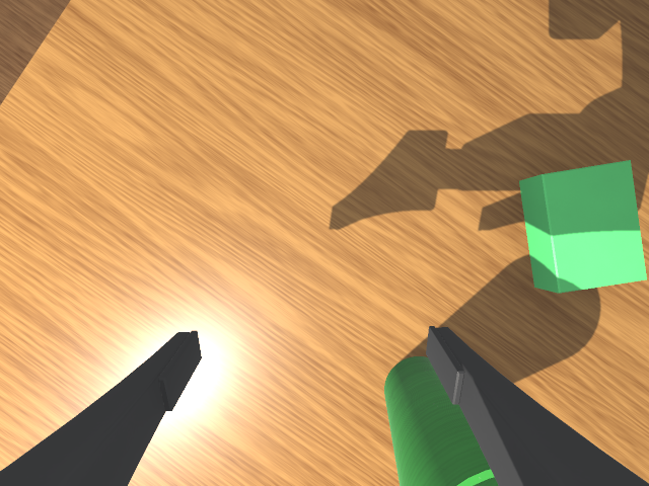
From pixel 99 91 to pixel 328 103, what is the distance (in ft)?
0.540

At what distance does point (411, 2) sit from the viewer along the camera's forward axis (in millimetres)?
205

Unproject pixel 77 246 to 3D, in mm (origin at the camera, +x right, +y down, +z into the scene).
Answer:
(-180, 3, 213)

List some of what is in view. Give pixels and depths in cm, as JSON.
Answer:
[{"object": "cup", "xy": [431, 430], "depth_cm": 12.8}, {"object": "box", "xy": [583, 228], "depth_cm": 18.3}]

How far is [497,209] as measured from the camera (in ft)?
0.679

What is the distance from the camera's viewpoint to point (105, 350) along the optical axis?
21.5cm

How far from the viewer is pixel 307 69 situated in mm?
207

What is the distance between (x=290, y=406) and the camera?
0.213m

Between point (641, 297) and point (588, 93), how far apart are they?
14.8 cm

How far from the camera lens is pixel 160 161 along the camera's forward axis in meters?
0.210

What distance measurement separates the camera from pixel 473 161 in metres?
0.206

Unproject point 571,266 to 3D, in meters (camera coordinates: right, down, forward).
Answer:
(0.155, 0.015, 0.184)

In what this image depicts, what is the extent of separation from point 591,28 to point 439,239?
179mm

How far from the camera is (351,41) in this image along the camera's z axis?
0.676ft

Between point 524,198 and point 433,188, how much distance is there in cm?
6.2
